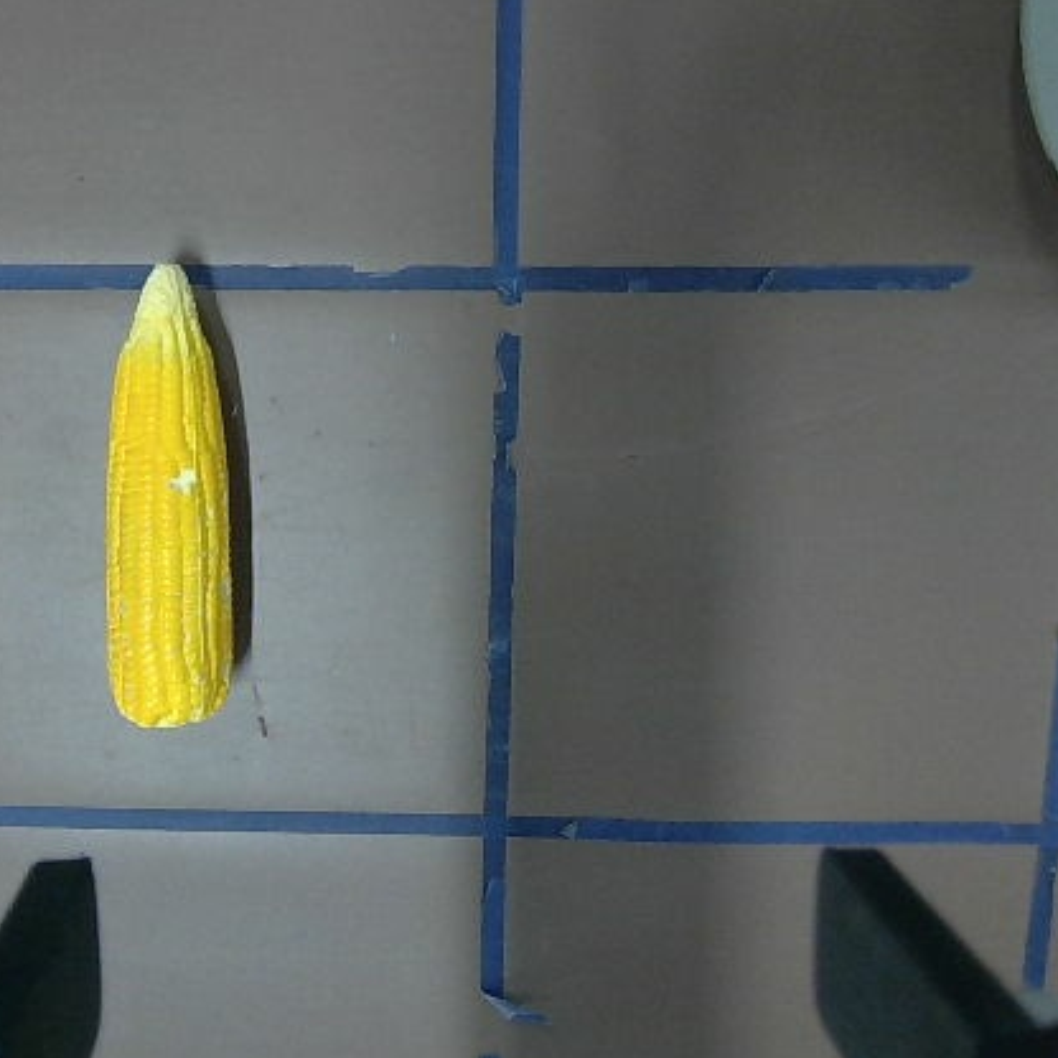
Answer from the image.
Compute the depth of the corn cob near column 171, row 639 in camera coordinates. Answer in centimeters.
47.1 cm
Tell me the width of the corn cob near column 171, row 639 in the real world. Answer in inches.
1.9 in
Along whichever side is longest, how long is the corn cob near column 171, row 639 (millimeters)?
186 mm
